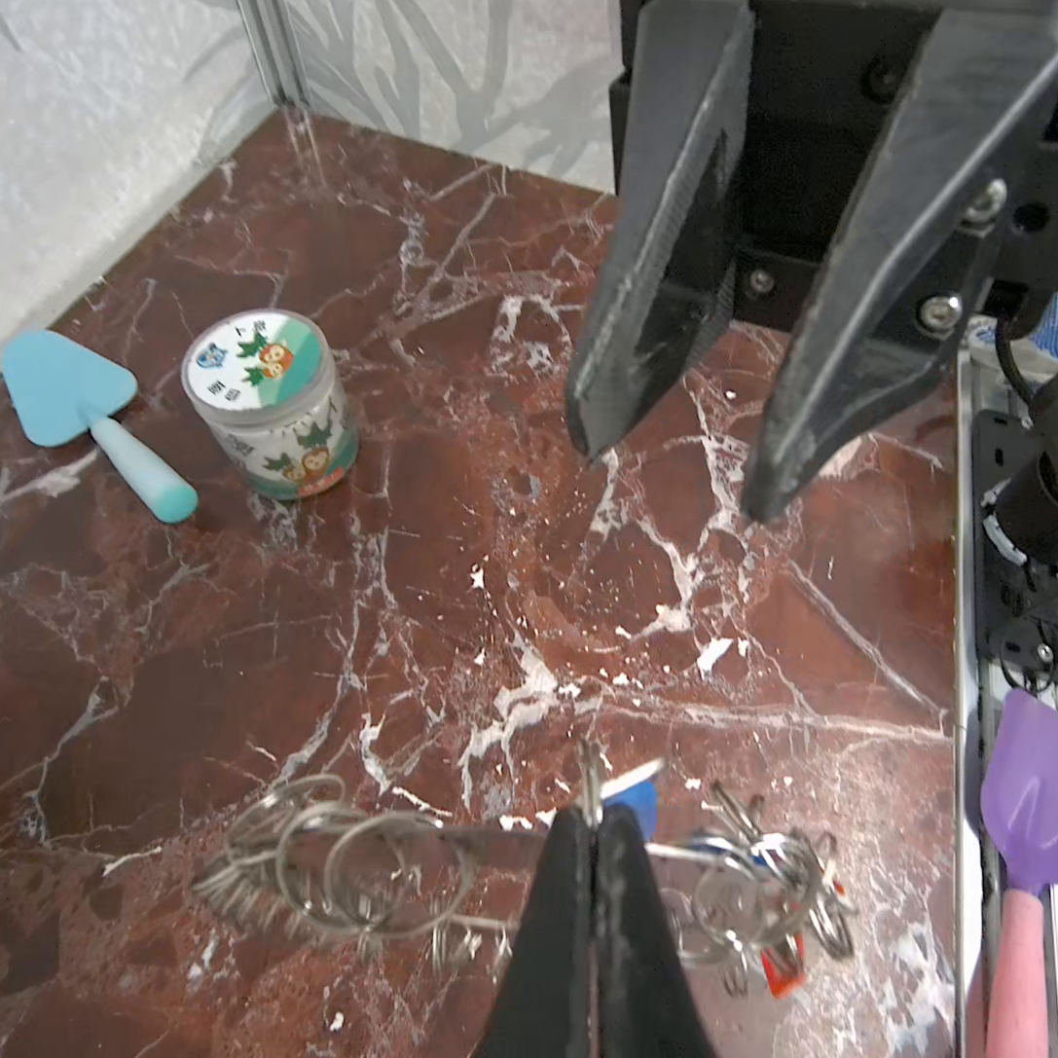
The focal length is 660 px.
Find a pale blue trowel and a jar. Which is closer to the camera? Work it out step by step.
Pale blue trowel: at (64, 383), depth ~ 46.8 cm
Jar: at (259, 366), depth ~ 39.7 cm
Compare the depths: 39.7 < 46.8
Closer to the camera: jar
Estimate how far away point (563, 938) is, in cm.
6.9
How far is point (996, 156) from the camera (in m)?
0.099
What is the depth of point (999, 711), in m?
0.406
